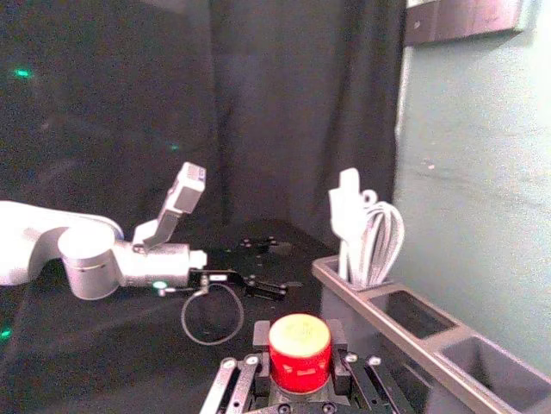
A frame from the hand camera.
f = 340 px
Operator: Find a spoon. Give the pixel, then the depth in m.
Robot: not in the image
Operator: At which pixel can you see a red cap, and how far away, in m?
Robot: (299, 351), 0.14 m
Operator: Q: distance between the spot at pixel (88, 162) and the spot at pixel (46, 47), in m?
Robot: roughly 0.23 m
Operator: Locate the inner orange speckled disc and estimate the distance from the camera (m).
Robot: not in this picture
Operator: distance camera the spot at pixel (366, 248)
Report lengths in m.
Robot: roughly 0.34 m
